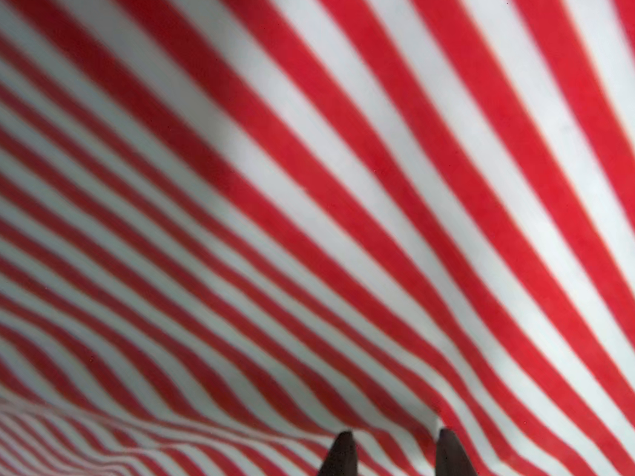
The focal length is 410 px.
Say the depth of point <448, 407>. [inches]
About 3.9in from the camera.
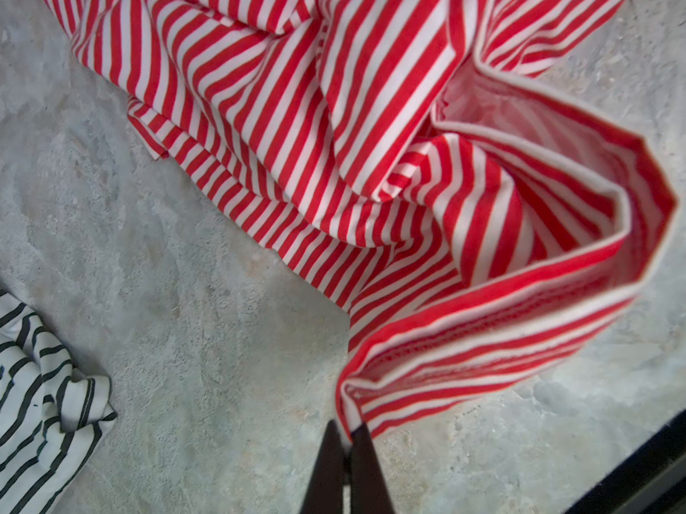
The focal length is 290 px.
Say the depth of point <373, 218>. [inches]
About 5.8in from the camera.
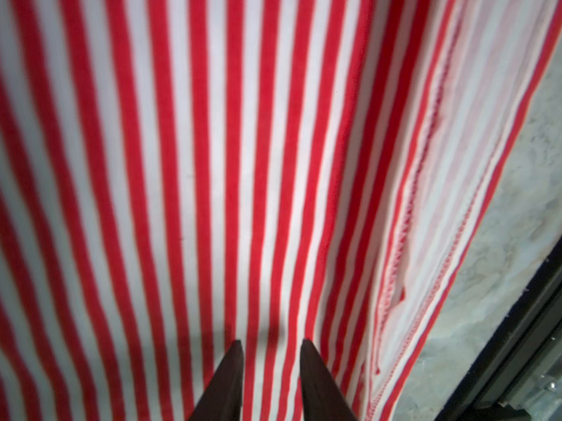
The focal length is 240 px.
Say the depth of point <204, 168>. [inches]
About 3.0in from the camera.
